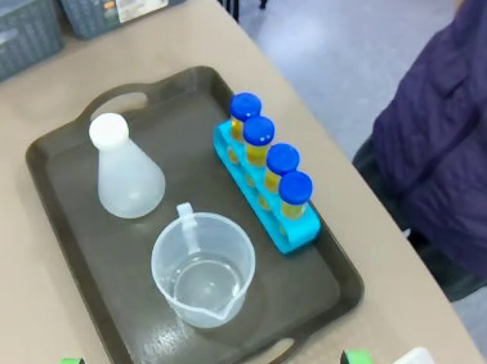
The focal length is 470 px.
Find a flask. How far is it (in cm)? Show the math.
Pixel: (124, 171)
Endpoints: (98, 169), (153, 160)
Apparent size = √((153 − 98)² + (169 − 160)²) = 56 px
Physical size ≈ 6.4 cm
Distance from the camera = focal length × physical size / apparent size = 470 × 6.4 / 56 = 53.7 cm
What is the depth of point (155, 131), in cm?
61.8
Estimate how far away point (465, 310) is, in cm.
139.3
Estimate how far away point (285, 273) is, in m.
0.538
